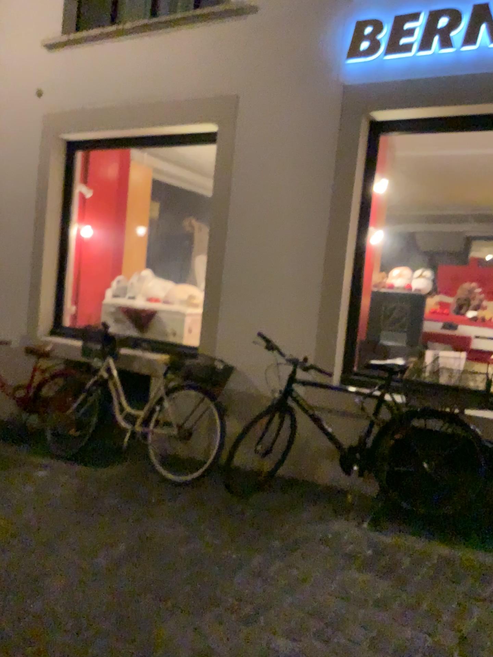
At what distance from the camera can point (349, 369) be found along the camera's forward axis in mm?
3768

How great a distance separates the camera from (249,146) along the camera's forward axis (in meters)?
4.23

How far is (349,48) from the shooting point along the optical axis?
3.84m

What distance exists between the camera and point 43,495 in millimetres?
3729

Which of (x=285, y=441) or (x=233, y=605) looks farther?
(x=285, y=441)

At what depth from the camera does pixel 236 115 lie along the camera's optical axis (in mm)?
4281

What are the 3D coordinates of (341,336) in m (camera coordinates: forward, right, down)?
(3.82, 0.67, 0.10)

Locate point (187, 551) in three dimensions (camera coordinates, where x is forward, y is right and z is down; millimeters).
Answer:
(2971, -313, 1244)

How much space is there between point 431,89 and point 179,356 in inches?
105

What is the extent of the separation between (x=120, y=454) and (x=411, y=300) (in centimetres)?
268

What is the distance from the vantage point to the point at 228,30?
14.2 feet

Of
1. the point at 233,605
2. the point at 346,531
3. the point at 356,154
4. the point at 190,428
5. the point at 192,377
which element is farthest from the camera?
the point at 190,428

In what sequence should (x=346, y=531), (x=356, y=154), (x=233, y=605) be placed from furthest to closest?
1. (x=356, y=154)
2. (x=346, y=531)
3. (x=233, y=605)

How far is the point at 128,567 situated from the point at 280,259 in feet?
7.61

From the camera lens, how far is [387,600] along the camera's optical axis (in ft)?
8.27

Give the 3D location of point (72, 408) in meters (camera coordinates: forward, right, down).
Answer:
(4.56, -1.44, 0.72)

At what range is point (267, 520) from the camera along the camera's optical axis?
11.1 feet

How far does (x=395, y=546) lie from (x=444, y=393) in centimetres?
95

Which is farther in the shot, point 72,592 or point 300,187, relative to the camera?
point 300,187

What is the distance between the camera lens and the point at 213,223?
4.33 metres

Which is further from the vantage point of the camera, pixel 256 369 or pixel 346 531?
pixel 256 369

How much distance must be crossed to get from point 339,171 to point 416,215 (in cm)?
62

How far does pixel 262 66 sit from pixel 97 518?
11.2 feet
